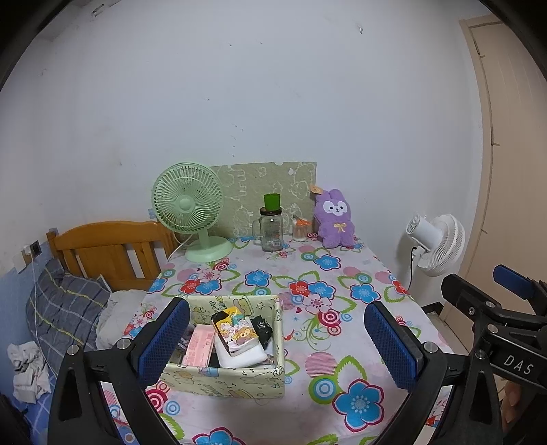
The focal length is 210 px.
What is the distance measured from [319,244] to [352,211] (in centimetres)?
22.3

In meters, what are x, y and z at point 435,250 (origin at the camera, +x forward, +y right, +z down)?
(0.697, 0.667, 0.047)

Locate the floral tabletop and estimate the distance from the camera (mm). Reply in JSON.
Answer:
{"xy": [342, 274], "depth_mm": 568}

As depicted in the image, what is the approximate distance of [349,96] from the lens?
0.632m

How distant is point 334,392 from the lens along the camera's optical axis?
0.261m

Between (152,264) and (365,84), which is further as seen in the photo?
(152,264)

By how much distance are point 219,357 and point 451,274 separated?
31.2 cm

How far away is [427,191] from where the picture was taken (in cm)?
81.0

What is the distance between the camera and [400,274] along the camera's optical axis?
0.991 m

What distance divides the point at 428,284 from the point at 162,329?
145.8cm

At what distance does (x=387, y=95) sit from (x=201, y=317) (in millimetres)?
987

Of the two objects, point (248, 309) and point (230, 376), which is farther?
point (248, 309)

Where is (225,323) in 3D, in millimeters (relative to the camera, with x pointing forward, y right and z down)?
(304, -79, 132)

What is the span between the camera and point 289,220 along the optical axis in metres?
0.824

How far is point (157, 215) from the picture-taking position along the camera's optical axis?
1.808ft

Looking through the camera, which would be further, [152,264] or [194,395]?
[152,264]

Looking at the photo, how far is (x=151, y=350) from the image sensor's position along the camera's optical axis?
0.218 feet

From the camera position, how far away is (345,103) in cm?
64.4

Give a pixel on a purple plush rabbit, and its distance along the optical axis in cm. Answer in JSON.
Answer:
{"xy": [334, 219], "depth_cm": 70.4}

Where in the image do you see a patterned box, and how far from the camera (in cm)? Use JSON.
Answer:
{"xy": [225, 378], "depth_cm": 22.5}
